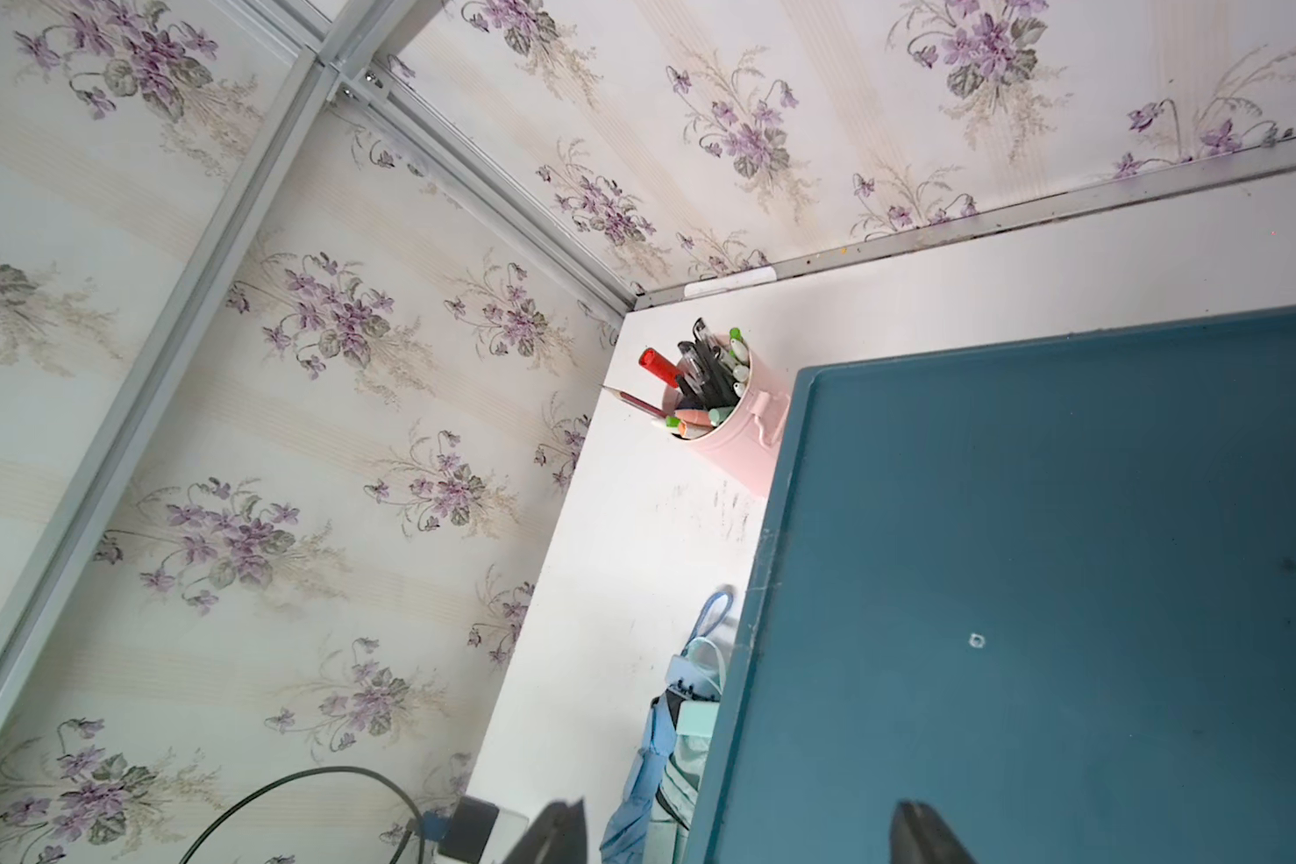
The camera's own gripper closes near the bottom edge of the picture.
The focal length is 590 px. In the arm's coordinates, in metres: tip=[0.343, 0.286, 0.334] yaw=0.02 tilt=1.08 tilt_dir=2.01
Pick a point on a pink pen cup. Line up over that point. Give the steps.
Pink pen cup: pixel (745, 441)
Spot straight below the gripper: (940, 832)
Offset right in the image ≈ -0.170 m
Offset up in the image ≈ 0.261 m
Image right, in the arm's axes = (cos(yaw), sin(yaw)) = (cos(0.02), sin(0.02)) = (1.000, 0.020)
Image up, in the arm's axes = (-sin(yaw), cos(yaw)) = (-0.020, 1.000)
Move = offset right × image right + offset up × image up = -0.170 × (1.000, 0.020) + 0.261 × (-0.020, 1.000) = (-0.175, 0.258) m
Goal = tip + move = (0.343, 0.286) + (-0.175, 0.258) = (0.168, 0.544) m
Distance to move = √((-0.175)² + 0.258²) = 0.312 m
Lined up before moving (within 0.02 m)? 0.312 ≥ 0.02, so no
